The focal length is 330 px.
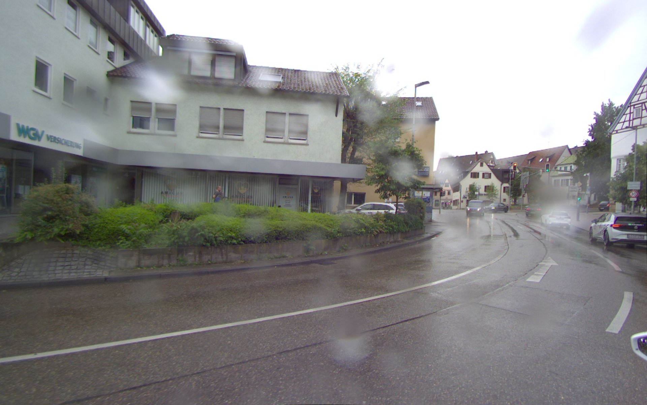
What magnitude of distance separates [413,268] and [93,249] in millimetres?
13719

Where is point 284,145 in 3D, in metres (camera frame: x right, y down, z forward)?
(-2.10, -2.93, 16.96)

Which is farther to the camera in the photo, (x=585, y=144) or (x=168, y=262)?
(x=585, y=144)

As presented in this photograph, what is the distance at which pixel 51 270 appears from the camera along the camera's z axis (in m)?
6.64

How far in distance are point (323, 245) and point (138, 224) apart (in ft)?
17.5

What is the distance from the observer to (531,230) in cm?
4134

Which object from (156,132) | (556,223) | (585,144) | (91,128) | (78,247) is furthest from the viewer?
(585,144)

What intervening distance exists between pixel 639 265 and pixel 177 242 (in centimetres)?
1826

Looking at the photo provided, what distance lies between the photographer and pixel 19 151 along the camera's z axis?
40.5 ft

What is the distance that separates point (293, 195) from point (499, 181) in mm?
71192

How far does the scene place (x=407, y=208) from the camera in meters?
17.6

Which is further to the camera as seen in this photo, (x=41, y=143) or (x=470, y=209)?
(x=470, y=209)

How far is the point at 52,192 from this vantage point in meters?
7.17

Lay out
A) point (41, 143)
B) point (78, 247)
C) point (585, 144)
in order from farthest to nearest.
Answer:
point (585, 144) > point (41, 143) > point (78, 247)

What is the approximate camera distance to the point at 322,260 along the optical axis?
10517 millimetres

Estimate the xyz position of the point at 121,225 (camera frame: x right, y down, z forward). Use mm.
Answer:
(-4631, 453, 7523)

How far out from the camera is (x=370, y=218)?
1295 centimetres

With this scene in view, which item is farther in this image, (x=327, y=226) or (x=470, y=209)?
(x=470, y=209)

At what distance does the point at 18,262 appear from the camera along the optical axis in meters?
6.55

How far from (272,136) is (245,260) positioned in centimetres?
929

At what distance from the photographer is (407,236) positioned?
15.3 metres

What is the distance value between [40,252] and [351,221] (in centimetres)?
861

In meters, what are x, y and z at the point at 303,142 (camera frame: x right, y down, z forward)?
(-1.15, -3.06, 17.08)
